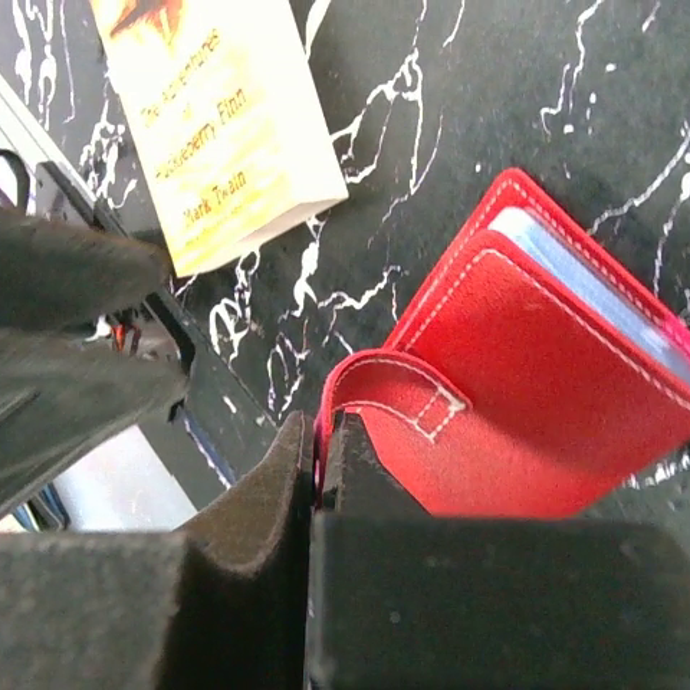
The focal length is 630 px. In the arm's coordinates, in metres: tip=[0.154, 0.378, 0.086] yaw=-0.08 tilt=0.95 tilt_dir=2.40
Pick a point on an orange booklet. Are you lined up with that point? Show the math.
Orange booklet: pixel (207, 61)
Where the gripper would land if lowered vertically: (404, 393)
Offset right in the image ≈ -0.117 m
Offset up in the image ≈ 0.090 m
Image right, in the arm's axes = (cos(yaw), sin(yaw)) = (cos(-0.08), sin(-0.08)) = (0.997, -0.080)
Image up, in the arm's axes = (-sin(yaw), cos(yaw)) = (0.080, 0.997)
Move = offset right × image right + offset up × image up = -0.117 × (0.997, -0.080) + 0.090 × (0.080, 0.997) = (-0.109, 0.099) m
Target = tip + move = (0.154, 0.378) + (-0.109, 0.099) = (0.045, 0.477) m
Distance to move = √((-0.109)² + 0.099²) = 0.147 m
Lined up (within 0.02 m)? 0.147 ≥ 0.02, so no
